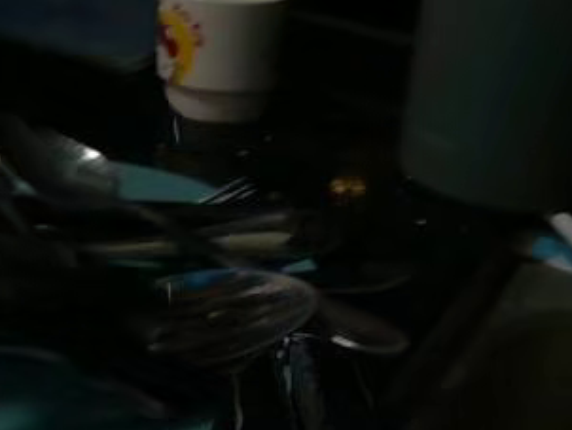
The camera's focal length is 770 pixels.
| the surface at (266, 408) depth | 9 centimetres |
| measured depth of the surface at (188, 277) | 26 centimetres |
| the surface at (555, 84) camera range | 40 centimetres |
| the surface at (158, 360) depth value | 22 centimetres |
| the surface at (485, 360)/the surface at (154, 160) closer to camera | the surface at (485, 360) |
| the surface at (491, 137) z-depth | 42 centimetres |
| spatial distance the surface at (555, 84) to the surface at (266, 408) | 36 centimetres |
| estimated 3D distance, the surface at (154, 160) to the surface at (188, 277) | 21 centimetres |
